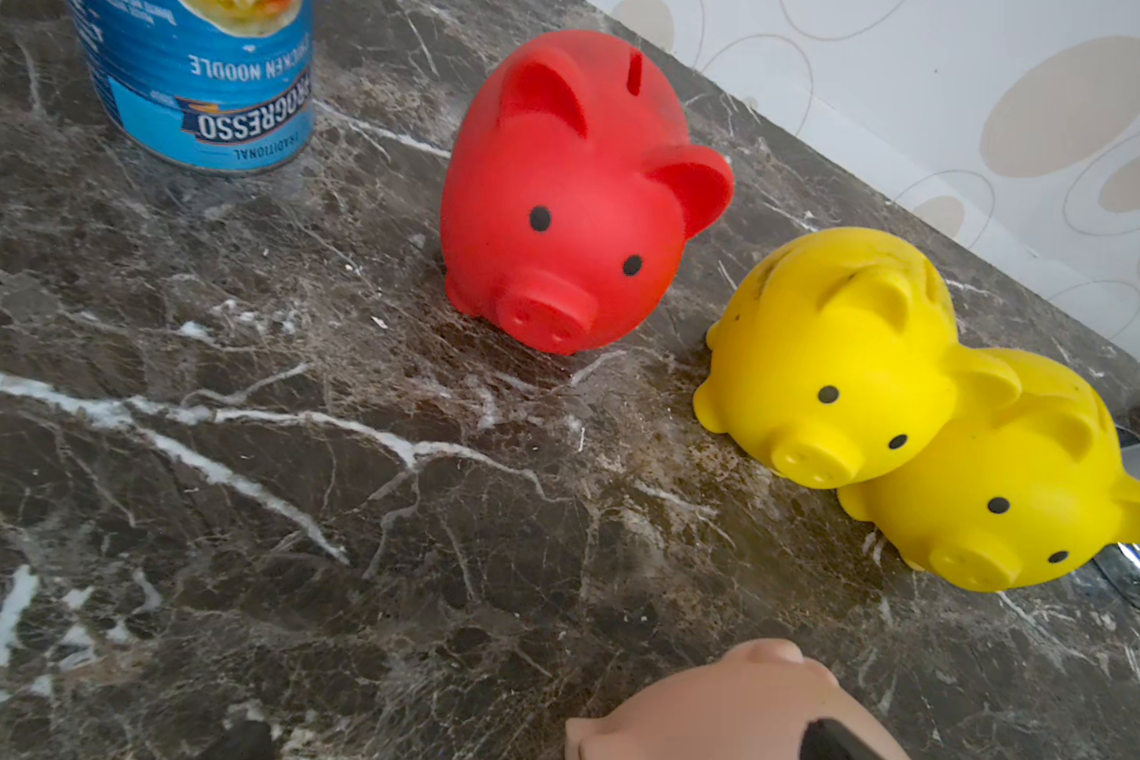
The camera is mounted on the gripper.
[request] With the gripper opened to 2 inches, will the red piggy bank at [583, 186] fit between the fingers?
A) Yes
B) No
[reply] B
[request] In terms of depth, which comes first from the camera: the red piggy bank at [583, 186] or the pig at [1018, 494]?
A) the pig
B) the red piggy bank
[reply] B
